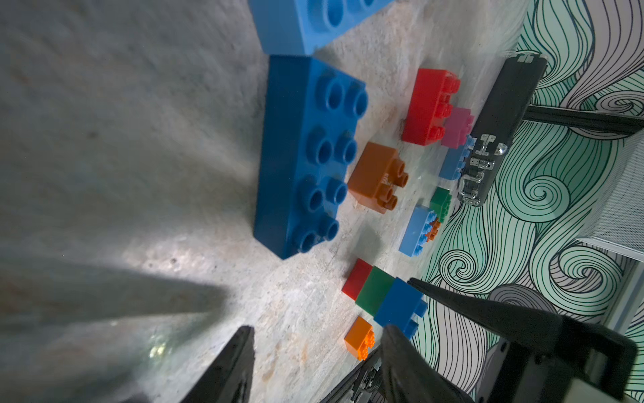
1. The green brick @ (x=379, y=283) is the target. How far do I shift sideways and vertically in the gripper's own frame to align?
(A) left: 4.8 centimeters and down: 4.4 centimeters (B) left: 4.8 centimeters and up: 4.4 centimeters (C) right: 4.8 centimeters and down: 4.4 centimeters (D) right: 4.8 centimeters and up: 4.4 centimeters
(C) right: 4.8 centimeters and down: 4.4 centimeters
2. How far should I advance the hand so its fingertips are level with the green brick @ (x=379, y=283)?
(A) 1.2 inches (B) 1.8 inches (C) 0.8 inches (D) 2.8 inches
(D) 2.8 inches
